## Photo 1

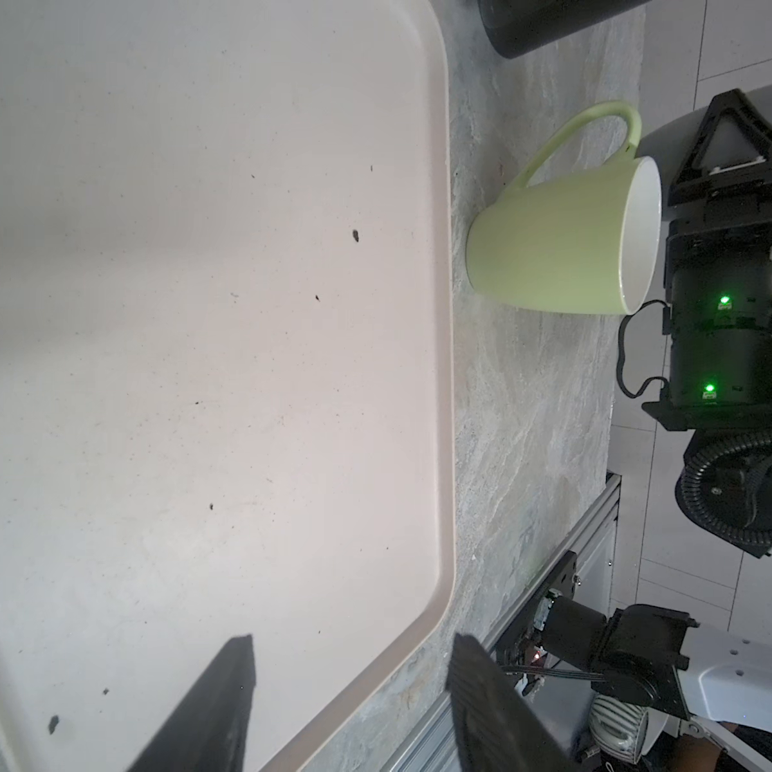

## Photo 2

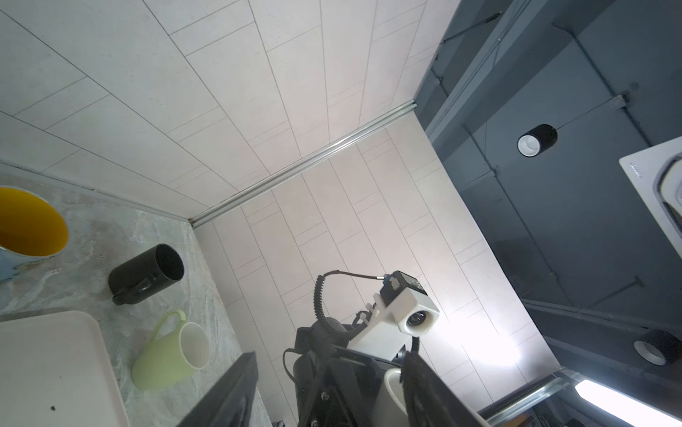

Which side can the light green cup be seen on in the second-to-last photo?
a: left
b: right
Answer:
b: right
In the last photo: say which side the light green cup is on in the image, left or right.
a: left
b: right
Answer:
a: left
